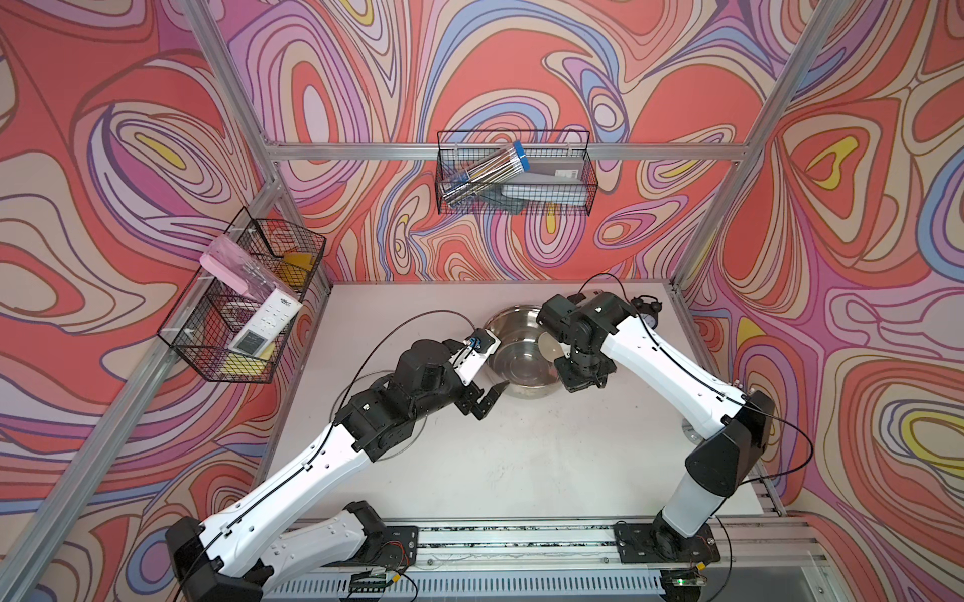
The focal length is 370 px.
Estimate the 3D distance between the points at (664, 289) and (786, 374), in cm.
46.4
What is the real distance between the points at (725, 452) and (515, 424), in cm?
53.9
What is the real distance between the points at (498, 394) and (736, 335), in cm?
76.0
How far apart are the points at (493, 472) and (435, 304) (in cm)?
60.3
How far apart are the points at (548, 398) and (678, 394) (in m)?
0.49
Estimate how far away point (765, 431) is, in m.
0.46
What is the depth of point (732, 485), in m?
0.45
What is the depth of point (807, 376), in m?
0.76
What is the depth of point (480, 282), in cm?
125.6
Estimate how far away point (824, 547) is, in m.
0.74
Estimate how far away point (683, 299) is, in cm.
124.6
